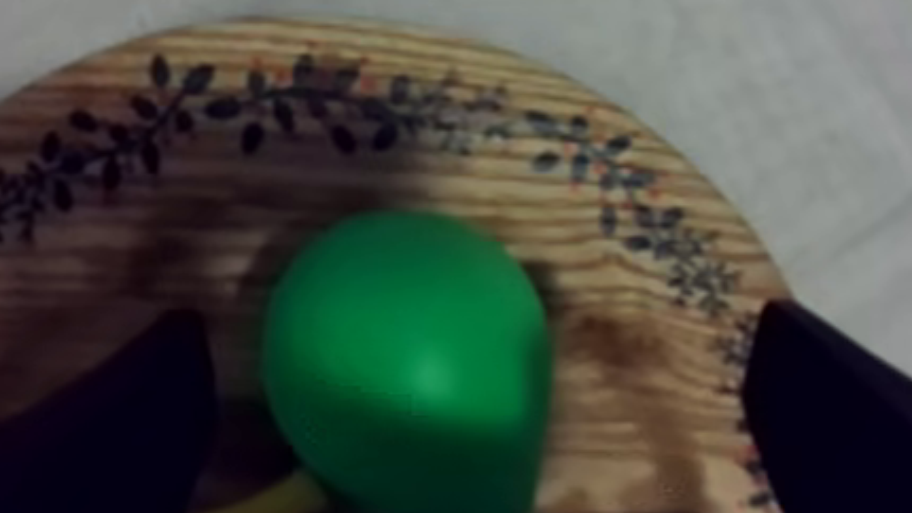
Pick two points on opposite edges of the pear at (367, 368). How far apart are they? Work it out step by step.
Actual size ≈ 6.2 cm
Opposite edges: (261, 368), (550, 368)
Apparent size = 550 - 261 = 289 px
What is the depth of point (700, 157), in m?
0.24
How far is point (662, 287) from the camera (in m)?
0.23
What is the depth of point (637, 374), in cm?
22.7
